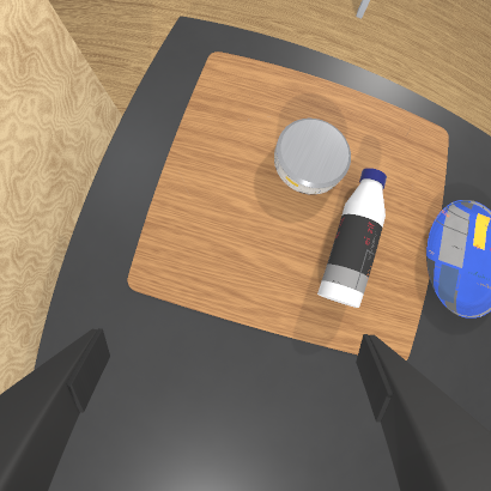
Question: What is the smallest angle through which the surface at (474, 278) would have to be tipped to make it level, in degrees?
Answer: 0

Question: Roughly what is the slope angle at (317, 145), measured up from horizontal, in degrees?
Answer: 0

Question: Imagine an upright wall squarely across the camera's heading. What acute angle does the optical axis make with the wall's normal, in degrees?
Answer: 83

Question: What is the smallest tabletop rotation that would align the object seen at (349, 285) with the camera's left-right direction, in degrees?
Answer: 71

